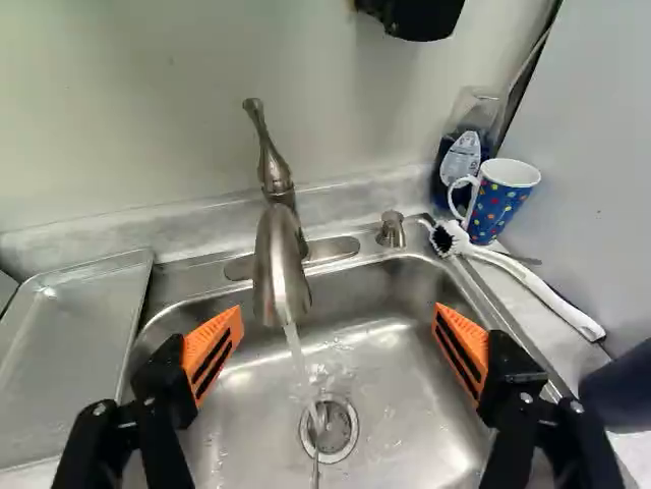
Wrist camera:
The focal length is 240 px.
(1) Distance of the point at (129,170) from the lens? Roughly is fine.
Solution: Along the camera's viewing axis, the point at (129,170) is 15 inches out.
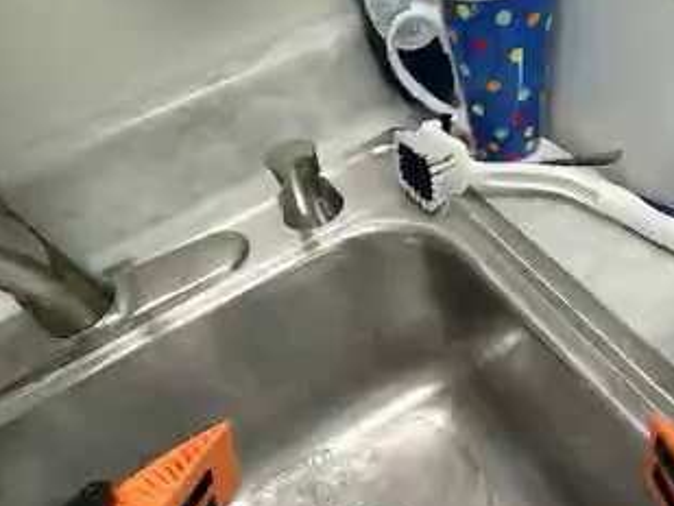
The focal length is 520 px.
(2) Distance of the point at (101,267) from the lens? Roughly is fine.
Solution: Along the camera's viewing axis, the point at (101,267) is 20 inches out.
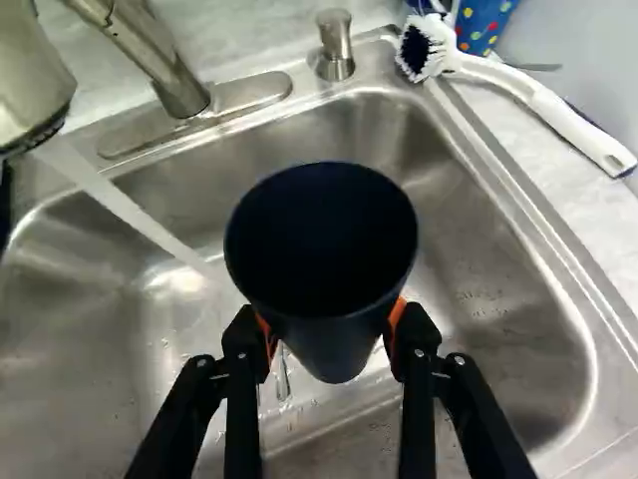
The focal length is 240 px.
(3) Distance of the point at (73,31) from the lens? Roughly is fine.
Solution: Along the camera's viewing axis, the point at (73,31) is 10 inches out.
